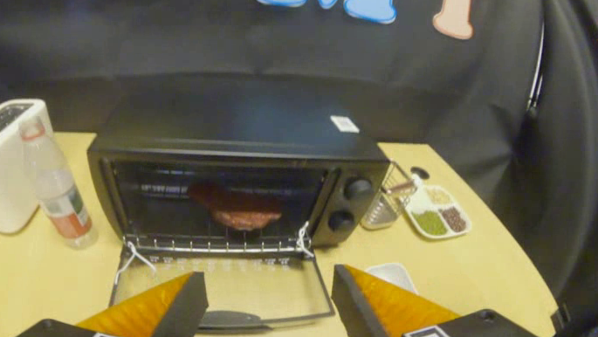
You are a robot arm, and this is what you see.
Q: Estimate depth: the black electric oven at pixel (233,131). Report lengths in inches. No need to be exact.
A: approx. 12 in
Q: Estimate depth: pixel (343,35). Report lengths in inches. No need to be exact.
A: approx. 23 in
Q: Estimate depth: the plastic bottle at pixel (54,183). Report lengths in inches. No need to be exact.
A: approx. 9 in
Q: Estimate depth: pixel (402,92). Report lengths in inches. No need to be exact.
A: approx. 28 in
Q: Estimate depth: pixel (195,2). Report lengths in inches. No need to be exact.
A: approx. 17 in
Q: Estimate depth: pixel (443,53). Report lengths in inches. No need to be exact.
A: approx. 26 in
